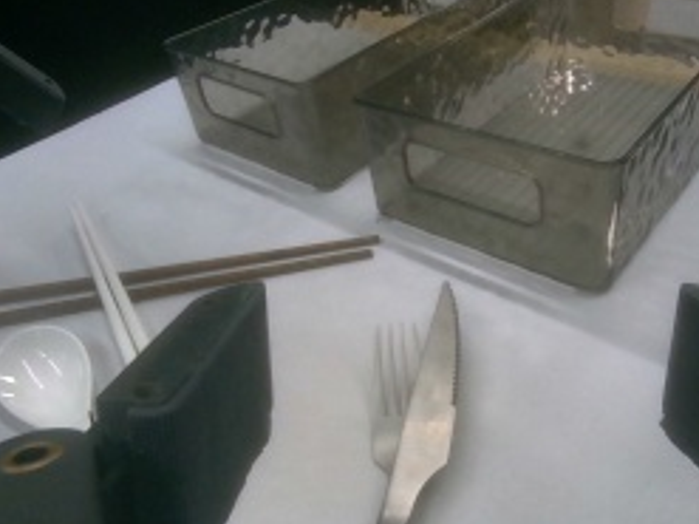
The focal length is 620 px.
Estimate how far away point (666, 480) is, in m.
0.230
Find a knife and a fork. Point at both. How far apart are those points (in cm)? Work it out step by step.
Knife: at (423, 454), depth ≈ 23.3 cm
Fork: at (397, 341), depth ≈ 30.1 cm
Gap in the image plane ≈ 3.8 cm
Depth gap = 30.1 - 23.3 = 6.8 cm
Straight-line distance = √(gap in the image plane² + depth gap²) = √(3.8² + 6.8²) = 7.8 cm
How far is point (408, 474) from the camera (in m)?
0.229
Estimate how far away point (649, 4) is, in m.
0.458
